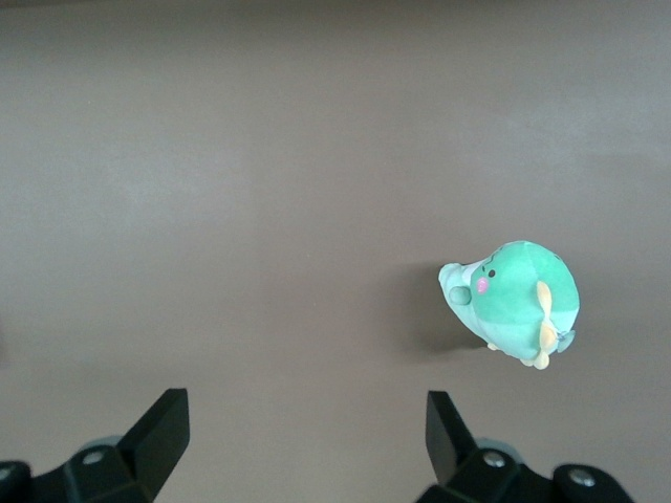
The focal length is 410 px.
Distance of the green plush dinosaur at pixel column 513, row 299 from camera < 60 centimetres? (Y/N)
Y.

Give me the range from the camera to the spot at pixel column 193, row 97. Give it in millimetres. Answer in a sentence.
In this image, the depth of the spot at pixel column 193, row 97 is roughly 555 millimetres.

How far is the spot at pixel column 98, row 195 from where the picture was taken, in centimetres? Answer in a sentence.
The z-distance from the camera to the spot at pixel column 98, row 195 is 56.9 centimetres.

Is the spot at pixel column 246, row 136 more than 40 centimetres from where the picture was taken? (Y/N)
Y.

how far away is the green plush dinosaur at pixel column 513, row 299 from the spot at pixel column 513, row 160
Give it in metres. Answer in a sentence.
The spot at pixel column 513, row 160 and the green plush dinosaur at pixel column 513, row 299 sit about 0.243 metres from each other.

